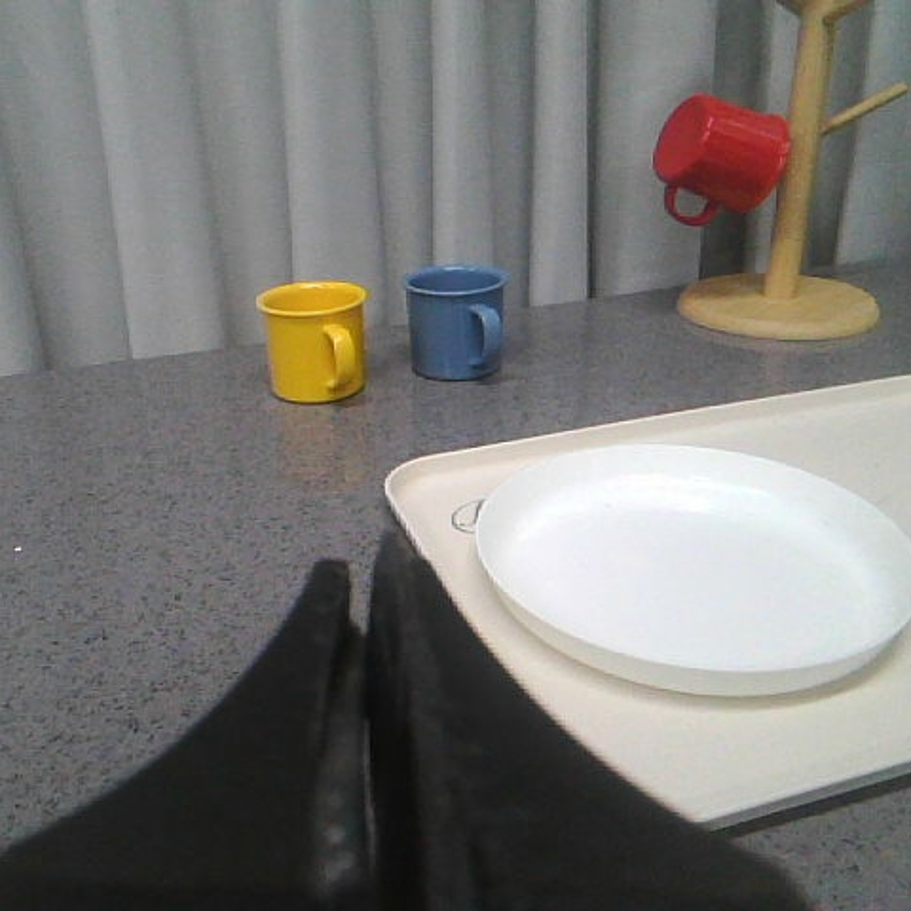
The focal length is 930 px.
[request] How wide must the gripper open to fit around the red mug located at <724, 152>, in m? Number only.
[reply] 0.090
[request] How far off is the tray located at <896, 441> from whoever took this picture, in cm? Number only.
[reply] 53.5
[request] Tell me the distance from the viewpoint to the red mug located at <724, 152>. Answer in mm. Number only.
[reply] 672
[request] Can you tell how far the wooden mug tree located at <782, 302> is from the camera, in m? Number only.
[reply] 0.758
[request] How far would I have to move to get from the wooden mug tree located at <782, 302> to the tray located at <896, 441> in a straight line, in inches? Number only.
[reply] 9.8
